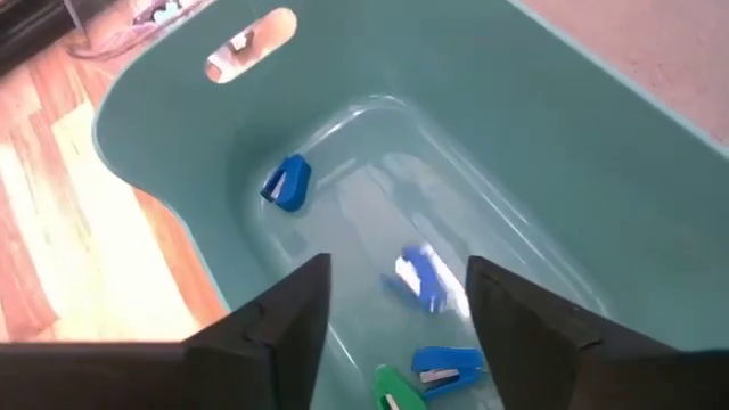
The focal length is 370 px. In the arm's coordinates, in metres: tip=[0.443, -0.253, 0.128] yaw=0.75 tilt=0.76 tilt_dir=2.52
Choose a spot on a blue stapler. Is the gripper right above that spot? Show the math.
Blue stapler: at (449, 368)
Where the gripper would land: (424, 316)
Error right in the picture ~ 0.012 m
Error up in the picture ~ -0.029 m
Picture right, in the arm's axes = (cos(yaw), sin(yaw)) = (cos(0.75), sin(0.75)) = (0.732, 0.682)
Picture up, in the arm's axes = (-sin(yaw), cos(yaw)) = (-0.682, 0.732)
Move = error right * picture right + error up * picture up = 0.012 * (0.732, 0.682) + (-0.029) * (-0.682, 0.732) = (0.029, -0.013) m
Goal = tip + move = (0.443, -0.253) + (0.029, -0.013) = (0.472, -0.266) m
Length of the move = sqrt(0.029**2 + (-0.013)**2) = 0.032 m
Lined up (within 0.02 m)? 0.032 >= 0.02, so no
